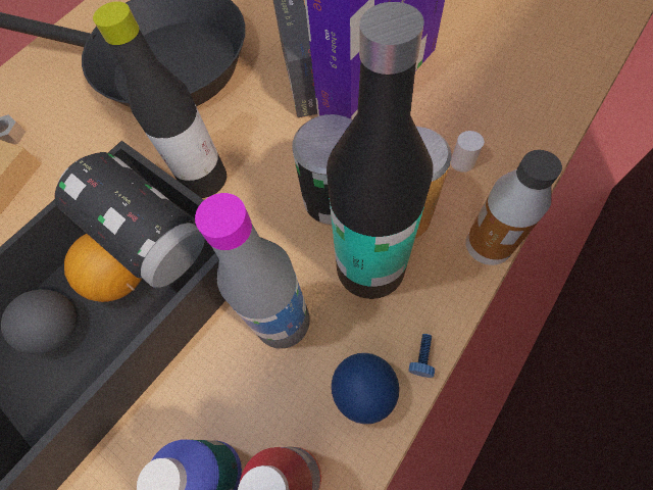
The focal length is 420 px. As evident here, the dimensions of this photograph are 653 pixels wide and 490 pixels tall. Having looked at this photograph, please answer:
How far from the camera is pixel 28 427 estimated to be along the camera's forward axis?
1.359 feet

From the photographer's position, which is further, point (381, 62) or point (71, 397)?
point (71, 397)

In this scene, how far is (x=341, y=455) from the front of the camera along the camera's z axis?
39.1 centimetres

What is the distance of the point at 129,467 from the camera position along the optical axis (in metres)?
0.397

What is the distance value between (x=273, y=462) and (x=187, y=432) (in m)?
0.168

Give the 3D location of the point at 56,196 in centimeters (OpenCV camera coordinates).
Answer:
(-25.1, -4.5, 38.0)

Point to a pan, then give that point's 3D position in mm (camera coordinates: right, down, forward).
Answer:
(169, 34), at (-250, -335, 658)

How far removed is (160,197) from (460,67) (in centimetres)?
44.5

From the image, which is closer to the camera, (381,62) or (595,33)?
(381,62)

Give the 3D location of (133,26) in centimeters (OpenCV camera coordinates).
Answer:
(-15.8, -17.8, 33.5)

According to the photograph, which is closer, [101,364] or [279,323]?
[279,323]

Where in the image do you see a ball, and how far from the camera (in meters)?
(39, 322), 0.400 meters

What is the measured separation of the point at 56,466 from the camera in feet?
1.208

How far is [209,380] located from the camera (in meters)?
0.427

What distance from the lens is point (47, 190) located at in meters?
0.545

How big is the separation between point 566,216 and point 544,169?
1078 mm

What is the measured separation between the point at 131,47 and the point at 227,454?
1.171ft

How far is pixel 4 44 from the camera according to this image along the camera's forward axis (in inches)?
70.77

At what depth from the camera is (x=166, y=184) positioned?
45.5 centimetres

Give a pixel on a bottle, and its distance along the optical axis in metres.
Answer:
[380, 158], 0.260 metres
